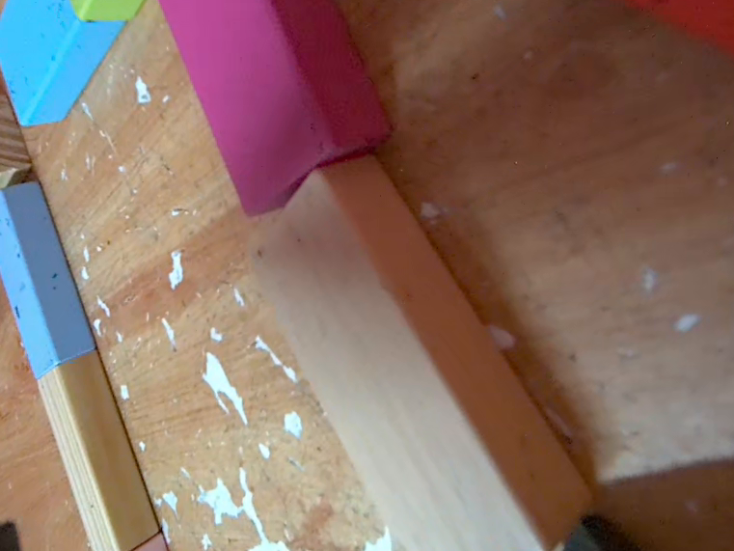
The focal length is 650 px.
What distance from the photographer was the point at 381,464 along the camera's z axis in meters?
0.113

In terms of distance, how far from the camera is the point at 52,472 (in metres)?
0.298

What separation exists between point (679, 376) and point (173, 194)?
0.119 m

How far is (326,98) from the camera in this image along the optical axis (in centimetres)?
10.0

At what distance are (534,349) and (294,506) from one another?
0.083 meters

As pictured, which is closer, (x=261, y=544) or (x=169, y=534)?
(x=261, y=544)

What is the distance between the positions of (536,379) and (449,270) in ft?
0.066

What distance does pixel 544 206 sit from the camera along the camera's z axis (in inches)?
3.73

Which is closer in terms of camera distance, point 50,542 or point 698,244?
point 698,244

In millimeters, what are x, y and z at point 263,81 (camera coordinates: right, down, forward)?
(-17, -30, 104)

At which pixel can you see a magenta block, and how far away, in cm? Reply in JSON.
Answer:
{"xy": [251, 11], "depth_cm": 10.1}

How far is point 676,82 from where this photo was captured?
0.079 m

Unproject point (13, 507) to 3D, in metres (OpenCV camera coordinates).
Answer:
(-0.202, 0.121, 0.368)

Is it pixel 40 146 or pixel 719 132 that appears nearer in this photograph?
pixel 719 132

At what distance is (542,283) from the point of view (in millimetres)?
99

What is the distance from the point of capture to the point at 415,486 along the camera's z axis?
0.108m

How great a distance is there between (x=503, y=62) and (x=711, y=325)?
0.041m

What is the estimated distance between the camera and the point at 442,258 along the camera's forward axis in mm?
110

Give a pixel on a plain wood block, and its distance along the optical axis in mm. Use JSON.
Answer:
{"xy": [393, 383], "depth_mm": 105}
